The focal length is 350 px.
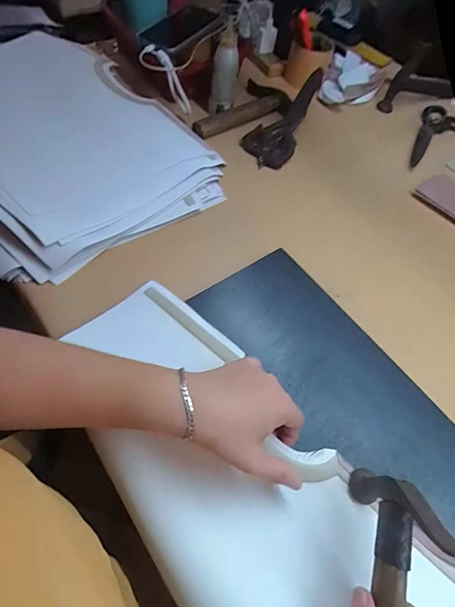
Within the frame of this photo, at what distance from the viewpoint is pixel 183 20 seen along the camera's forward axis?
2.135 feet

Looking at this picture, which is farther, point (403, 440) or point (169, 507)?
point (403, 440)

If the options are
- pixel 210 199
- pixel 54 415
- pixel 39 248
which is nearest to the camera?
pixel 54 415

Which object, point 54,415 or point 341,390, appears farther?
point 341,390

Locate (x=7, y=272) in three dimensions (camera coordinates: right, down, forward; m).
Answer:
(-0.260, -0.037, 0.420)

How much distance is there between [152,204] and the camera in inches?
19.10

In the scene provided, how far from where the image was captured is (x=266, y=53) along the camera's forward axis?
71.6 cm

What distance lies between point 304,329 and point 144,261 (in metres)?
0.244

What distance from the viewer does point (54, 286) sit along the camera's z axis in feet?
1.397

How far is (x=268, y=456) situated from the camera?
11.44 inches

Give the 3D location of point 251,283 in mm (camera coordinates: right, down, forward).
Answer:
(30, -25, 440)

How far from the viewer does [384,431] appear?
36.9 centimetres

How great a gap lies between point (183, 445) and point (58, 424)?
0.105 metres

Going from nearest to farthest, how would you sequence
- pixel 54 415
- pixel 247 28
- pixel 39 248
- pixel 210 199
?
1. pixel 54 415
2. pixel 39 248
3. pixel 210 199
4. pixel 247 28

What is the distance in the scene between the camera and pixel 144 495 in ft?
1.034

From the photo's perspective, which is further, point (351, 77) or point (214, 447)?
point (351, 77)

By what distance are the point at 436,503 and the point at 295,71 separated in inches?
28.11

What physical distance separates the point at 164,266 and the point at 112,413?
0.295m

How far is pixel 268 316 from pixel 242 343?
49mm

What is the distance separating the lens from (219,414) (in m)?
0.280

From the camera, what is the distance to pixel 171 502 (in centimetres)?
31.5

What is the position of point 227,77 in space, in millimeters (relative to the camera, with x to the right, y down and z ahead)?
(0, -359, 564)

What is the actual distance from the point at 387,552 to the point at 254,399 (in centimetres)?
15.0
